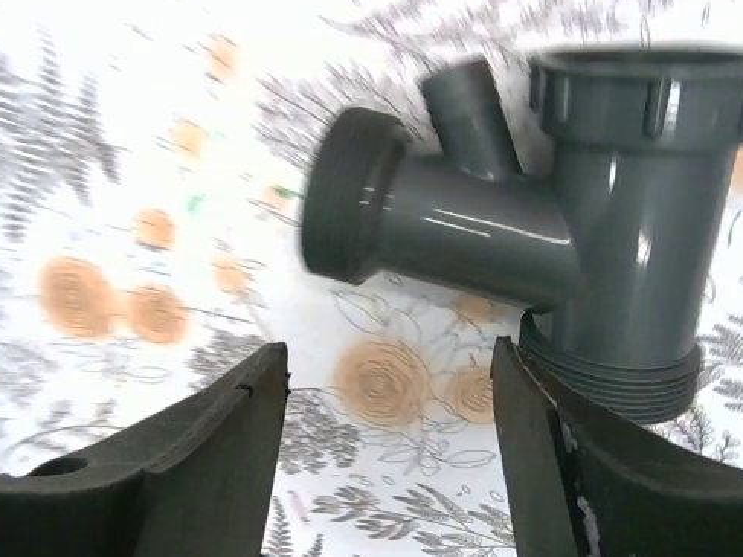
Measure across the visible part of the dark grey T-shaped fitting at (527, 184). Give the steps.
Actual span: about 11.4 cm
Endpoints: (332, 127), (714, 239)
Apparent span = sqrt((714 - 332)^2 + (239 - 127)^2) = 398 px
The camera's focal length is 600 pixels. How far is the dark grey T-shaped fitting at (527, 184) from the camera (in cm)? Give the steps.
Depth = focal length * actual span / apparent span = 600 * 11.4 / 398 = 17.2 cm
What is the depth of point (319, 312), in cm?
24.9
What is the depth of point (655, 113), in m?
0.142
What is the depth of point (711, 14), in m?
0.189
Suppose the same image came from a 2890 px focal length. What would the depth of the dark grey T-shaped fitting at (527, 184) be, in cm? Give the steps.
Depth = focal length * actual span / apparent span = 2890 * 11.4 / 398 = 82.8 cm
